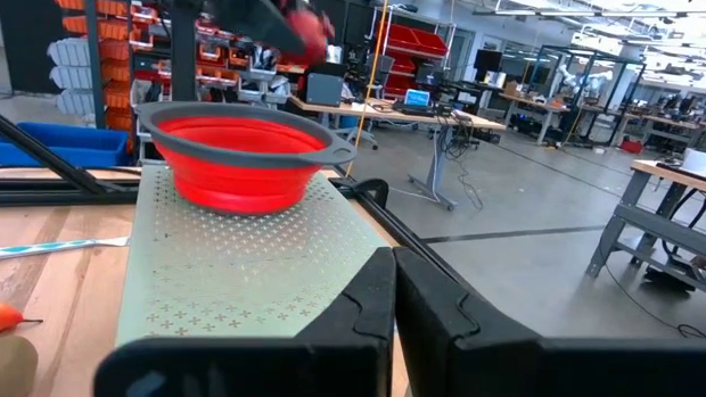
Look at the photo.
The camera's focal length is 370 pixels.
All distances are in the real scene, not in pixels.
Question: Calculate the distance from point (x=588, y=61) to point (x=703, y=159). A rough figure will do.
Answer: It comes to 4.2 meters.

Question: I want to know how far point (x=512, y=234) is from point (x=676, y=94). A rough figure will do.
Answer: 4.5 meters

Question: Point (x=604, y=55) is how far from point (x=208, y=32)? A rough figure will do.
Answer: Just about 5.8 meters.

